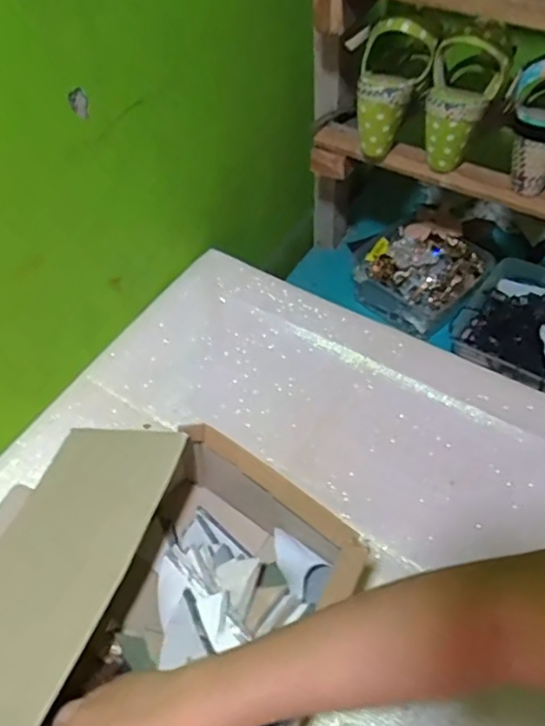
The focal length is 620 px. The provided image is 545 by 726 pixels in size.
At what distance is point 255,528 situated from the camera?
23.10 inches

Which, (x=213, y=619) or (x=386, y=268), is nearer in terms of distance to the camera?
(x=213, y=619)

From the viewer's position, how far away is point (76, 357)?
0.70 metres

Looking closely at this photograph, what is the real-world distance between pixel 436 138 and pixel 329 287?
34.2 centimetres

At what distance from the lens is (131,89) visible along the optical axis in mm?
611

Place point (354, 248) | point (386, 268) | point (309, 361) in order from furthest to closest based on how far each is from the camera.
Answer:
point (354, 248) → point (386, 268) → point (309, 361)

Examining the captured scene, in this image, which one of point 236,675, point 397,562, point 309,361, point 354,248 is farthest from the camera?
point 354,248

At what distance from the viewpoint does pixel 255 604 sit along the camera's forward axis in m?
0.52

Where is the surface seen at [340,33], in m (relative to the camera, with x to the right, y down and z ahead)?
(0.075, -0.365, 0.700)

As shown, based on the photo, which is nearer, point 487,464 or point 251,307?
point 487,464

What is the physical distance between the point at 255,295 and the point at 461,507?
0.34m

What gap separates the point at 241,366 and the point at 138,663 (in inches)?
13.01

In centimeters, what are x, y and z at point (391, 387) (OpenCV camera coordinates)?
(13.0, 2.7, 67.8)

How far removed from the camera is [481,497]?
1.985ft

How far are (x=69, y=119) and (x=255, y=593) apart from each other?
0.45 meters

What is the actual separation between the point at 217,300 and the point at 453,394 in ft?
0.98

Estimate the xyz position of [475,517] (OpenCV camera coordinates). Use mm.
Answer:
(195, 149, 593)

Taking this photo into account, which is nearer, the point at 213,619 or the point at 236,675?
the point at 236,675

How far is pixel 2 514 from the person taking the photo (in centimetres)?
61.2

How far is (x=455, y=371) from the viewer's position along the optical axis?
67.8cm

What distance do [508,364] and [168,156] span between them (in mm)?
478

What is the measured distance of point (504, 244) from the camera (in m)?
1.01

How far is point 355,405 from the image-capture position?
675 millimetres
